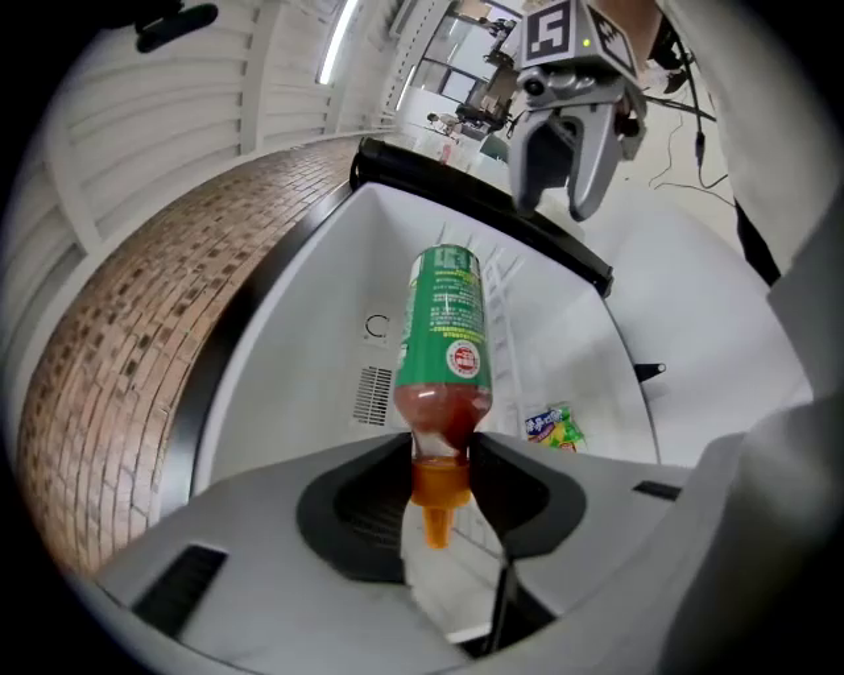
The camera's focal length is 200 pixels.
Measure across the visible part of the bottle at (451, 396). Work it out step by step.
Physical span ≈ 5.4 cm
Opposite edges: (394, 396), (491, 396)
Span in the image = 491 − 394 = 97 px
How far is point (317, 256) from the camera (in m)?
0.135
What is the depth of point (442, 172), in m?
0.212
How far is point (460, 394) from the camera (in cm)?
10.1
